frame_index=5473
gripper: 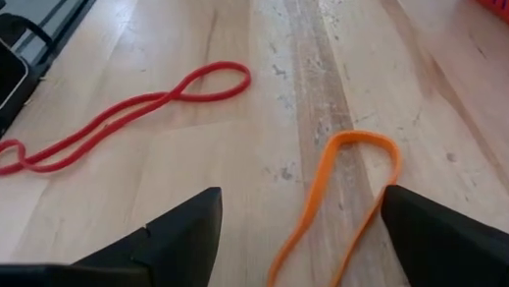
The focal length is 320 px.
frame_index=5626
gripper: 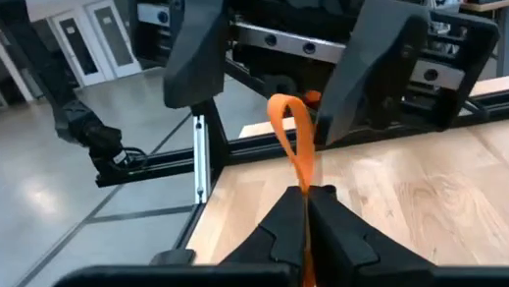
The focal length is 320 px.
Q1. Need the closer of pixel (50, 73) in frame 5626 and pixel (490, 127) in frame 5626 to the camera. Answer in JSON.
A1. {"result": "pixel (490, 127) in frame 5626"}

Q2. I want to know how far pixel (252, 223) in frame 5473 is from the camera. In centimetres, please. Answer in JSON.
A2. {"result_cm": 15.2}

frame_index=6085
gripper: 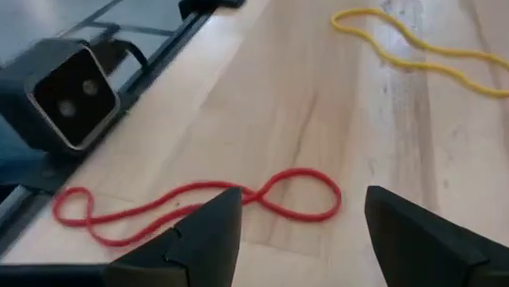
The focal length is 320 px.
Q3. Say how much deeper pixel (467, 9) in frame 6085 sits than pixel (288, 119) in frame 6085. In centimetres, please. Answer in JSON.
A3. {"result_cm": 8.3}

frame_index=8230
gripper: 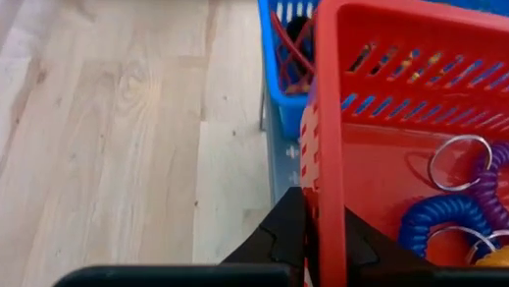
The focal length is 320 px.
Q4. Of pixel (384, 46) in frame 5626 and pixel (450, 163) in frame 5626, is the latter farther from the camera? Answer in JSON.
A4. {"result": true}

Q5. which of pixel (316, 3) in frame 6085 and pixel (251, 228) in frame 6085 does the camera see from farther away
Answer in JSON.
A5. {"result": "pixel (316, 3) in frame 6085"}

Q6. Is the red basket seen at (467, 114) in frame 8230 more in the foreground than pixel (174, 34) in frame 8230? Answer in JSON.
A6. {"result": true}

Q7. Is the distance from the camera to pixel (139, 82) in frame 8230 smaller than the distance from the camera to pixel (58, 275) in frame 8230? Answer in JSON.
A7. {"result": false}

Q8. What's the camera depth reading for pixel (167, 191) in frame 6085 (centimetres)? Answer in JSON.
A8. {"result_cm": 16.3}

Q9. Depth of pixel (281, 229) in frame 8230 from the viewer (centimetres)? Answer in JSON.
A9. {"result_cm": 7.3}

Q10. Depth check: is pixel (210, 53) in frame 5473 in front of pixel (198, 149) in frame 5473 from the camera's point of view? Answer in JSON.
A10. {"result": false}

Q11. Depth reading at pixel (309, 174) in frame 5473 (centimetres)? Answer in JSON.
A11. {"result_cm": 16.3}

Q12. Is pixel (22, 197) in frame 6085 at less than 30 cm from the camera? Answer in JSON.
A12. {"result": true}

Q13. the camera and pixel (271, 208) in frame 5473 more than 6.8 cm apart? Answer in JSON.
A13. {"result": true}

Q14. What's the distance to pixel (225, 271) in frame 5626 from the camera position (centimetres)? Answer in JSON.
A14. {"result_cm": 3.5}

